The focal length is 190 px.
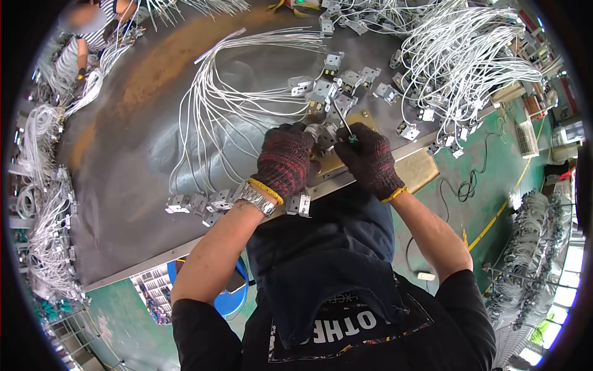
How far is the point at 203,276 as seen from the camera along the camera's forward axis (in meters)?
0.217

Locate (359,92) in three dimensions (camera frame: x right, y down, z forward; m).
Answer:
(0.144, -0.237, 0.405)

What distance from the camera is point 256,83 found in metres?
0.387

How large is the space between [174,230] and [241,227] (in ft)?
0.807

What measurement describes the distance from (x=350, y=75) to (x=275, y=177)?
0.262 meters

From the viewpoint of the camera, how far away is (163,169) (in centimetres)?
37.2

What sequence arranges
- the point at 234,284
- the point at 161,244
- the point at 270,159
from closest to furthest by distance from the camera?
the point at 270,159 → the point at 161,244 → the point at 234,284

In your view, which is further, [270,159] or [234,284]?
[234,284]

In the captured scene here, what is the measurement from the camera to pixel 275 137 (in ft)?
0.967

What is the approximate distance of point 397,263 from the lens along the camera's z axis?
3.818 feet

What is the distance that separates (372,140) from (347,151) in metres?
0.048

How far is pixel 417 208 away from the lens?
10.70 inches

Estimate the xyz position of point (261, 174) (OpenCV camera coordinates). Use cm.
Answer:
(-5.6, -2.1, 26.8)

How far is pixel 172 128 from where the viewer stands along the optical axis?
0.379m

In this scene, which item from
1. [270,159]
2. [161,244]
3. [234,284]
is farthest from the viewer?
[234,284]

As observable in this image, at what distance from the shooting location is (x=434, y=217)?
0.887 feet

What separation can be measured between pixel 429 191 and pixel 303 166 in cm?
125.2

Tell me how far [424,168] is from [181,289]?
4.640ft

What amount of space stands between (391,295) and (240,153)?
37.7 centimetres

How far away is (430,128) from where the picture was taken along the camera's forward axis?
0.402 metres

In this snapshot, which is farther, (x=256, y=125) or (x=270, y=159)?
(x=256, y=125)

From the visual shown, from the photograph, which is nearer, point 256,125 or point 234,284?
point 256,125

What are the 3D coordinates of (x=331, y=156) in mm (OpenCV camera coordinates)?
(62, -68, 379)
